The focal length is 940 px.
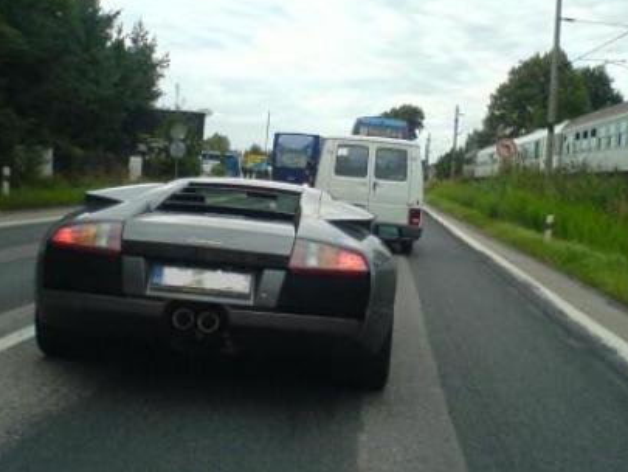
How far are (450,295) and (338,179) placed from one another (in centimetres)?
643

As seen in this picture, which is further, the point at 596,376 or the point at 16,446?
the point at 596,376

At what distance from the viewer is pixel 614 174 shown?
934 inches

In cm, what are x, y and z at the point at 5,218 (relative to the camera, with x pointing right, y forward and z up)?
(-659, 2015, 39)

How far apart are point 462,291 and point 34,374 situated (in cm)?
694

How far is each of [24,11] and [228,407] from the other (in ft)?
99.6

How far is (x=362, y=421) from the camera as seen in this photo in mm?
5008

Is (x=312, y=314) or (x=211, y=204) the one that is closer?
(x=312, y=314)

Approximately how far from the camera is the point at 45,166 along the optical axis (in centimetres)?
3607

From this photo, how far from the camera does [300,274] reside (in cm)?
484

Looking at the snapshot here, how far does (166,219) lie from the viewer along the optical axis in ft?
16.9

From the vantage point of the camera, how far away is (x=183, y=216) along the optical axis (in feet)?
17.4

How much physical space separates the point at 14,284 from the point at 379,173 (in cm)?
871

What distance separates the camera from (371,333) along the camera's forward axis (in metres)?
5.06

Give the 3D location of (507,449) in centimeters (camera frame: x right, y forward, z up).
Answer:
(94, 459, -103)

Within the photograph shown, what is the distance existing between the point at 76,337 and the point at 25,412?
0.98m

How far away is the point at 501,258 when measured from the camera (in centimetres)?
1709

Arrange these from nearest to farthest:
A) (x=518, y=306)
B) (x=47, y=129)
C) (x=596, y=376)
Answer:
1. (x=596, y=376)
2. (x=518, y=306)
3. (x=47, y=129)

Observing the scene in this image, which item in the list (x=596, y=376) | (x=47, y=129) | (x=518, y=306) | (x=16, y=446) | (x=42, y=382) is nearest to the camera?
(x=16, y=446)

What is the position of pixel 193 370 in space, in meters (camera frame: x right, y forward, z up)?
(-0.76, 5.95, -0.84)

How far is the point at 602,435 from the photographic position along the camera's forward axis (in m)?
4.96

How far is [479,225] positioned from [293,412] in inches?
949

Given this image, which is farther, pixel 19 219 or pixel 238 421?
pixel 19 219
